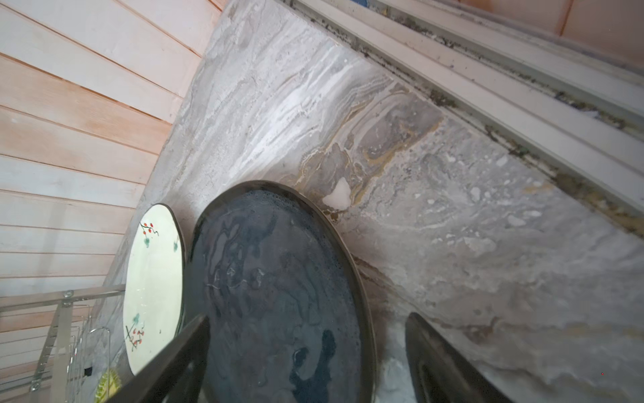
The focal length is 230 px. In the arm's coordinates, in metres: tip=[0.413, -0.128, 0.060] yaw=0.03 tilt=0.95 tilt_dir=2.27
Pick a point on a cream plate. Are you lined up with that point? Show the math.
Cream plate: at (155, 265)
Where the gripper would land if it went straight down: (344, 311)
Gap right in the image ≈ -0.302 m
Gap up in the image ≈ 0.015 m
Image right, in the arm's axes = (cos(yaw), sin(yaw)) = (cos(0.03), sin(0.03)) = (1.000, 0.030)
Image up, in the arm's axes = (-sin(yaw), cos(yaw)) = (-0.030, 1.000)
Move = gap right · image right + gap up · image up = -0.302 · (1.000, 0.030) + 0.015 · (-0.030, 1.000) = (-0.302, 0.006) m
Goal = tip + move = (0.413, -0.128) + (-0.302, 0.006) = (0.111, -0.122) m
Length of the move = √((-0.302)² + 0.006²) = 0.302 m
Lined up (within 0.02 m)? 0.302 ≥ 0.02, so no
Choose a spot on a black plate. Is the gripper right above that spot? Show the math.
Black plate: at (271, 280)
Where the gripper would land if it went straight down: (344, 311)
Gap right in the image ≈ -0.059 m
Gap up in the image ≈ 0.011 m
Image right, in the arm's axes = (cos(yaw), sin(yaw)) = (cos(0.03), sin(0.03)) = (1.000, 0.030)
Image up, in the arm's axes = (-sin(yaw), cos(yaw)) = (-0.030, 1.000)
Move = gap right · image right + gap up · image up = -0.059 · (1.000, 0.030) + 0.011 · (-0.030, 1.000) = (-0.059, 0.009) m
Goal = tip + move = (0.413, -0.128) + (-0.059, 0.009) = (0.354, -0.119) m
Length of the move = √((-0.059)² + 0.009²) = 0.060 m
Lined up (within 0.02 m)? 0.060 ≥ 0.02, so no
